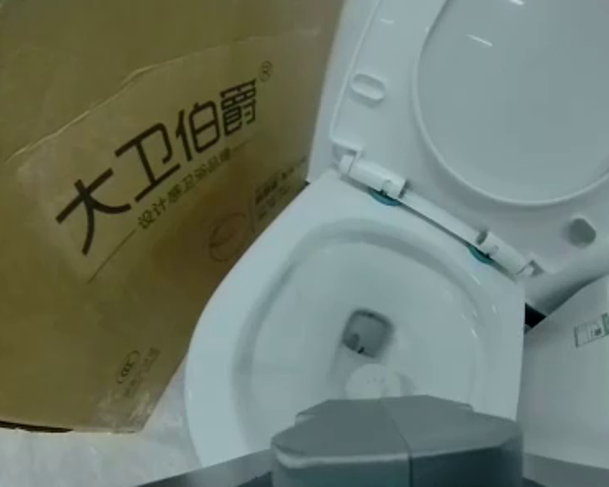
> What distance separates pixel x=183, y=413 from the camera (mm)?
477 millimeters.
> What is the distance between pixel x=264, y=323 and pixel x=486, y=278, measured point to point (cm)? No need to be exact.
31 centimeters.
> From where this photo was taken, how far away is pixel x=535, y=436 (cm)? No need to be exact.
31 centimeters.
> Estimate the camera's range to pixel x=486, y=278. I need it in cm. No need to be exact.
29 centimeters.
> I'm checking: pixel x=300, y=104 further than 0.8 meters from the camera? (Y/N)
N.
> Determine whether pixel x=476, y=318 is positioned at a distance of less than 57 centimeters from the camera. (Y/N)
Y.
